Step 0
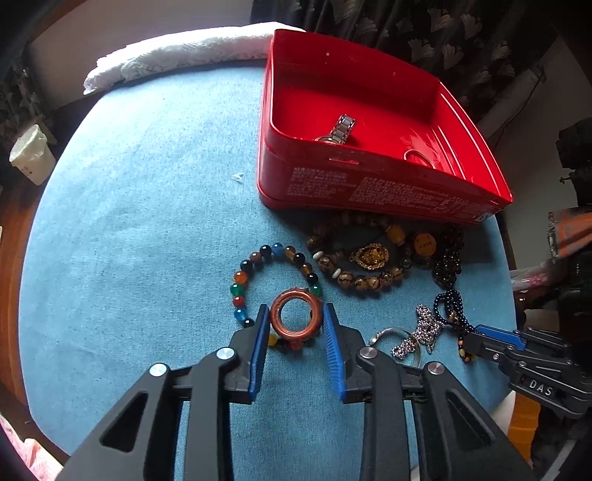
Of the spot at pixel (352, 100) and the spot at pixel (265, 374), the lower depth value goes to the spot at pixel (265, 374).
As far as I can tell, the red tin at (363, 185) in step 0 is 13.6 centimeters from the camera.
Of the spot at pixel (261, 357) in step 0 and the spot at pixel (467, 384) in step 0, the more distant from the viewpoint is the spot at pixel (467, 384) in step 0.
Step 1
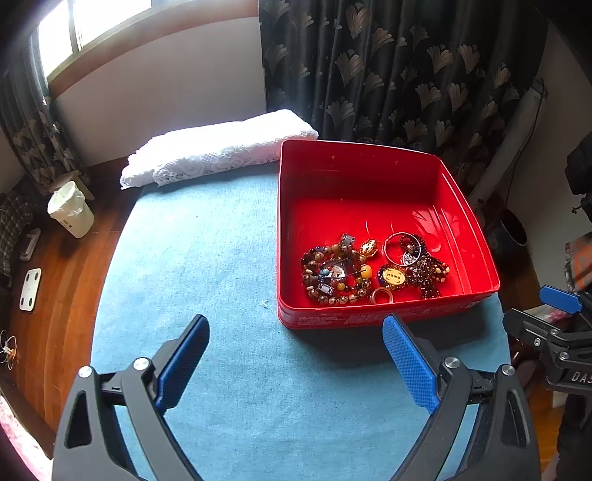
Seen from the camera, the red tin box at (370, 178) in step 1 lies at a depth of 33.4 centimeters.
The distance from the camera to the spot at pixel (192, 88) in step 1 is 75.9 centimeters.
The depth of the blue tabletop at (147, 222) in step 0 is 13.9 centimeters.
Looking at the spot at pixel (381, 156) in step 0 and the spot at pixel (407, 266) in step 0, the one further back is the spot at pixel (407, 266) in step 0.
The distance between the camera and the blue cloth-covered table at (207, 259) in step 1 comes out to 26.0 centimeters.
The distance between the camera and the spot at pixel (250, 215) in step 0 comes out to 15.7 centimeters.
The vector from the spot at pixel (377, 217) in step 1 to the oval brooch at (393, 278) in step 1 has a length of 9.8 centimeters.
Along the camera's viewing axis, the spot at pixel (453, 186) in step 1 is 26.3 centimeters out.
